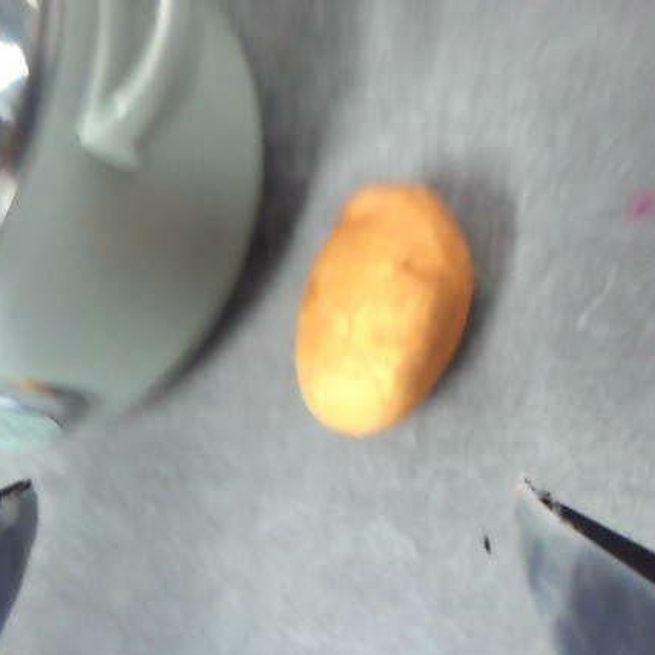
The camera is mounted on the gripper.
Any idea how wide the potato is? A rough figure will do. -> roughly 6 cm
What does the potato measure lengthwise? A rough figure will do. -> roughly 9 cm
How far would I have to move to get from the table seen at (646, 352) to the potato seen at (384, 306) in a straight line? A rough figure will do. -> roughly 9 cm
